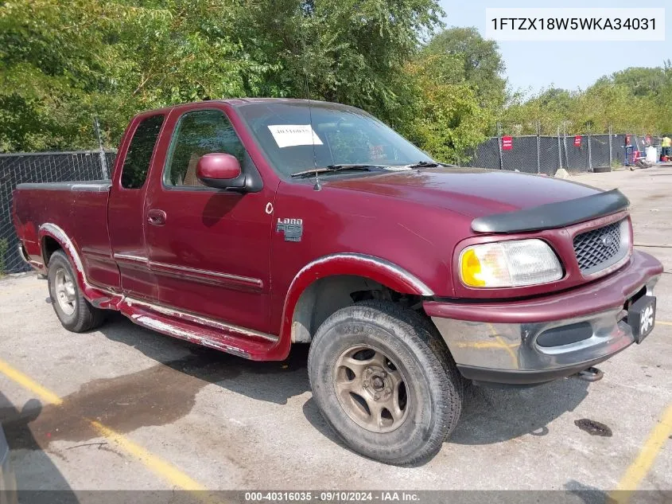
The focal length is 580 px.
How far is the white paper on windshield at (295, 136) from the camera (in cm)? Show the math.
Endpoints: (267, 126), (322, 144)
Actual size ≈ 37.5 cm
Size in the image = √((322 - 267)² + (144 - 126)²) = 58 px
Depth = focal length · actual size / size in the image = 580 · 37.5 / 58 = 375.0 cm
